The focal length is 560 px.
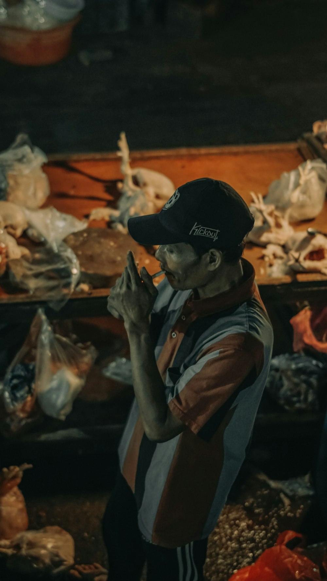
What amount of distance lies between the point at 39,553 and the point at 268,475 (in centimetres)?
138

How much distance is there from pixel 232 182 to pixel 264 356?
2044 mm

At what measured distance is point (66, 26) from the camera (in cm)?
676

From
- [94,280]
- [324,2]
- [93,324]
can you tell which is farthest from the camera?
[324,2]

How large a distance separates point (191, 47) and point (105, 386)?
635 centimetres

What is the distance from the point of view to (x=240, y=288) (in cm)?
179

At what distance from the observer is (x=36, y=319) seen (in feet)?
9.69

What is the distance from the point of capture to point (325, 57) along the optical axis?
8070mm

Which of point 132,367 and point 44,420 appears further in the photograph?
point 44,420

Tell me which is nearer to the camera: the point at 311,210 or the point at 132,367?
the point at 132,367

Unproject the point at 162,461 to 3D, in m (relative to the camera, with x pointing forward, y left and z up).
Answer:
(1.99, 0.00, -0.61)

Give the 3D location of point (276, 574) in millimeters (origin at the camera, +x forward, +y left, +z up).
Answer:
(2457, -495, -1246)

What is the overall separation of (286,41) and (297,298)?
6729mm

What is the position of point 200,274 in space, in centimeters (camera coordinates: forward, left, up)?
(175, -11, 5)

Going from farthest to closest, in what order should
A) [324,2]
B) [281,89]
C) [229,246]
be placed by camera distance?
[324,2], [281,89], [229,246]

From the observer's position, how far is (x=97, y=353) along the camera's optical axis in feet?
10.8

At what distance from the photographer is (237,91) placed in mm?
7168

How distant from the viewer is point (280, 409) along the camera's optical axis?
130 inches

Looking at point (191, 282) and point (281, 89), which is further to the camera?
point (281, 89)

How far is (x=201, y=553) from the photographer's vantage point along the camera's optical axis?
219cm

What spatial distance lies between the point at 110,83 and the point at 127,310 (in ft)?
20.3

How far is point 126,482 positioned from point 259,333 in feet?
3.17
